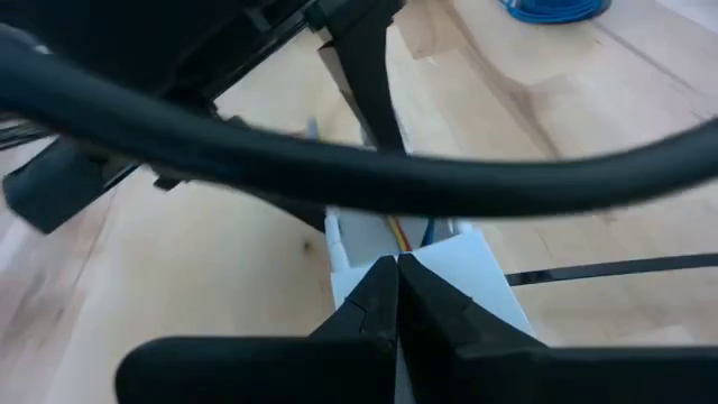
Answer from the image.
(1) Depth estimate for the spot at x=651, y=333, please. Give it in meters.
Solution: Roughly 0.104 m.
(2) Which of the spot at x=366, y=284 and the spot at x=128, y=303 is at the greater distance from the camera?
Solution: The spot at x=128, y=303.
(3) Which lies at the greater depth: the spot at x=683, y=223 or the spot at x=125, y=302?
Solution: The spot at x=125, y=302.
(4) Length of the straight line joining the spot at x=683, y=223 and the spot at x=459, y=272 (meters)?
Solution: Roughly 0.084 m.
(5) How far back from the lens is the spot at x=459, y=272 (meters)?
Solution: Roughly 0.100 m.
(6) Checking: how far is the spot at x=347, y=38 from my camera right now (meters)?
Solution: Roughly 0.115 m.
